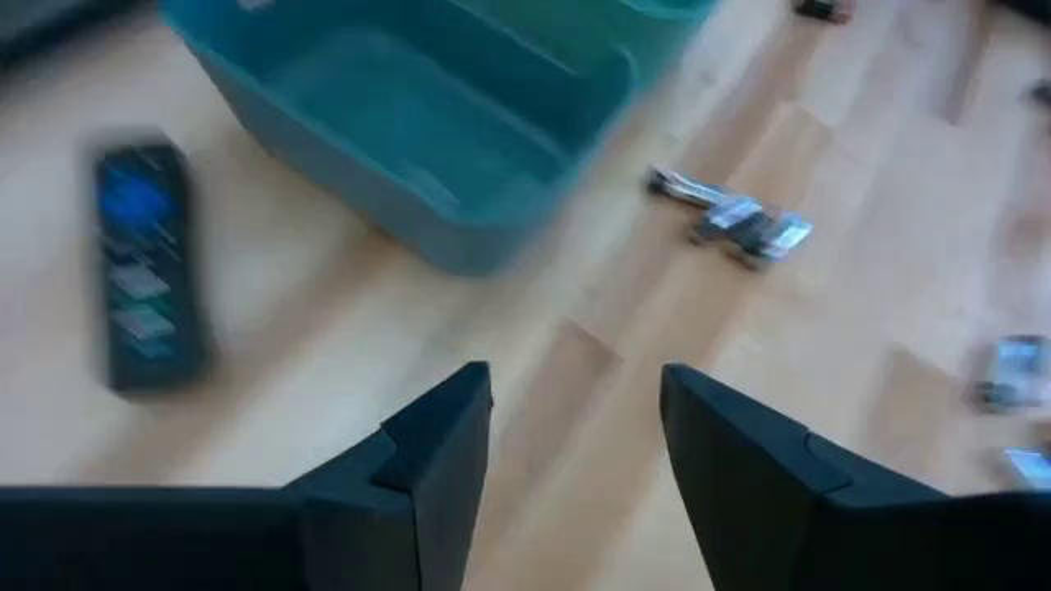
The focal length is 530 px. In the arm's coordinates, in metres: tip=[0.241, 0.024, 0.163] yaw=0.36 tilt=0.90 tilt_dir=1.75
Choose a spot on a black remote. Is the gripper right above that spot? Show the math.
Black remote: at (155, 322)
Spot straight below the gripper: (479, 514)
Error right in the picture ≈ -0.150 m
Error up in the picture ≈ 0.070 m
Picture right, in the arm's axes = (cos(yaw), sin(yaw)) = (cos(0.36), sin(0.36)) = (0.936, 0.352)
Picture up, in the arm's axes = (-sin(yaw), cos(yaw)) = (-0.352, 0.936)
Move = error right · picture right + error up · picture up = -0.150 · (0.936, 0.352) + 0.070 · (-0.352, 0.936) = (-0.165, 0.013) m
Target = tip + move = (0.241, 0.024) + (-0.165, 0.013) = (0.076, 0.037) m
Distance to move = √((-0.165)² + 0.013²) = 0.166 m
Lined up (within 0.02 m)? 0.166 ≥ 0.02, so no
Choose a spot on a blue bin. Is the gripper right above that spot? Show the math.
Blue bin: at (396, 96)
Spot straight below the gripper: (479, 514)
Error right in the picture ≈ -0.067 m
Error up in the picture ≈ 0.238 m
Picture right, in the arm's axes = (cos(yaw), sin(yaw)) = (cos(0.36), sin(0.36)) = (0.936, 0.352)
Picture up, in the arm's axes = (-sin(yaw), cos(yaw)) = (-0.352, 0.936)
Move = error right · picture right + error up · picture up = -0.067 · (0.936, 0.352) + 0.238 · (-0.352, 0.936) = (-0.146, 0.199) m
Target = tip + move = (0.241, 0.024) + (-0.146, 0.199) = (0.095, 0.223) m
Distance to move = √((-0.146)² + 0.199²) = 0.247 m
Lined up (within 0.02 m)? 0.247 ≥ 0.02, so no
